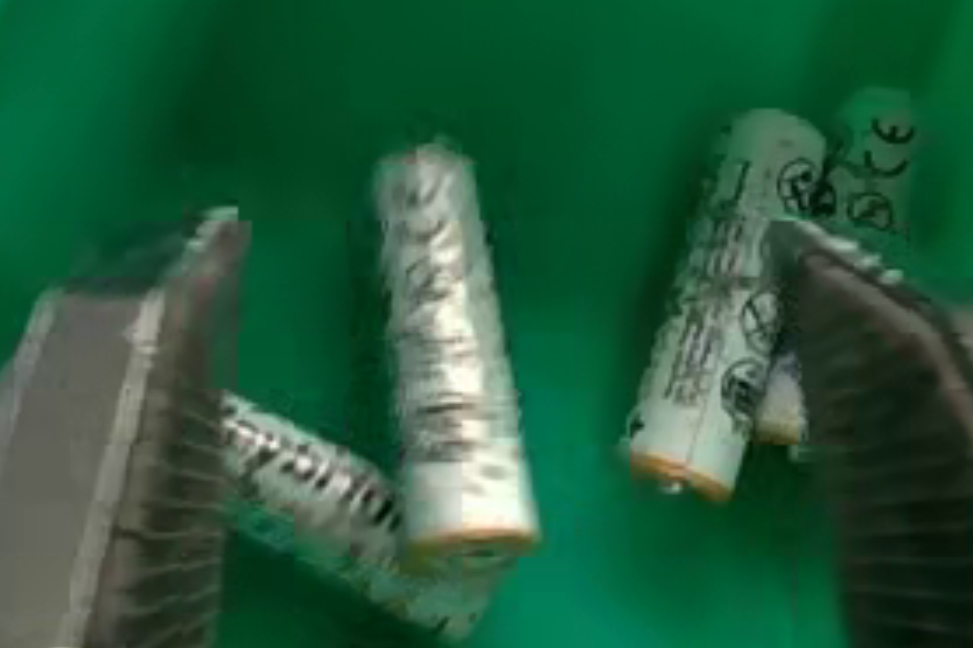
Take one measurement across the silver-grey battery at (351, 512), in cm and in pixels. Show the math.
Real size ≈ 1.3 cm
Edges: (319, 572), (374, 470)
Apparent size = √((374 - 319)² + (572 - 470)²) = 116 px
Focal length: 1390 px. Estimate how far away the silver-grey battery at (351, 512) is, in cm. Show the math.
Depth = focal length × real size / apparent size = 1390 × 1.3 / 116 = 15.6 cm
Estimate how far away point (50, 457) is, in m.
0.07
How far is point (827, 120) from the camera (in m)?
0.20
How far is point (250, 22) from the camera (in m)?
0.19
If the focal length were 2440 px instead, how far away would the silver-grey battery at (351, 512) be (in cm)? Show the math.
Depth = focal length × real size / apparent size = 2440 × 1.3 / 116 = 27.3 cm
